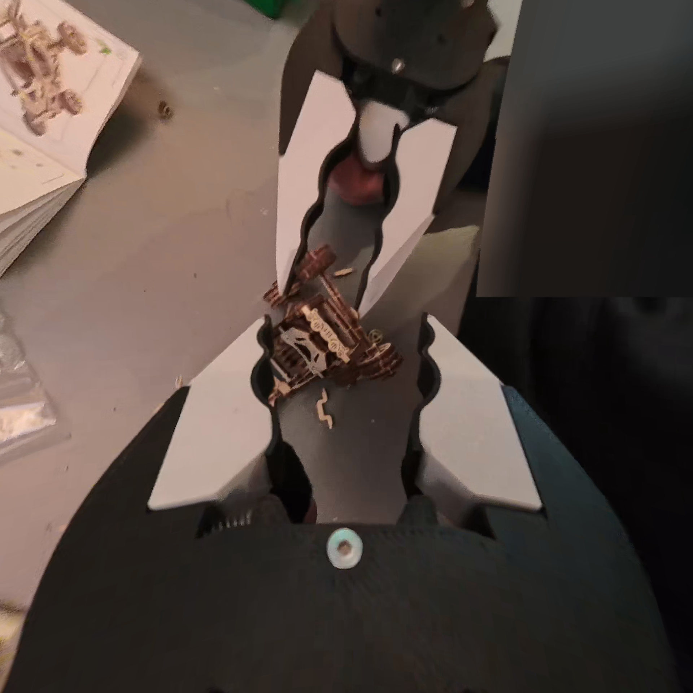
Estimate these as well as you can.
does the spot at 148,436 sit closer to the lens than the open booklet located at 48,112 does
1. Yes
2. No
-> 1
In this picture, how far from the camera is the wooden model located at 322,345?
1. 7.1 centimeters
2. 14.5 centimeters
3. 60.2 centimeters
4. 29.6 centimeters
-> 2
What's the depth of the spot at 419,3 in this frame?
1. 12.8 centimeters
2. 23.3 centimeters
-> 1
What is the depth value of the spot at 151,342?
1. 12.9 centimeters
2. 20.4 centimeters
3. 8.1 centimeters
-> 2
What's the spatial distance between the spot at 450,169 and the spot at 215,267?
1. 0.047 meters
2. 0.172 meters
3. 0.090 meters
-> 2
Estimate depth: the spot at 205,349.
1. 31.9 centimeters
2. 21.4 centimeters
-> 2
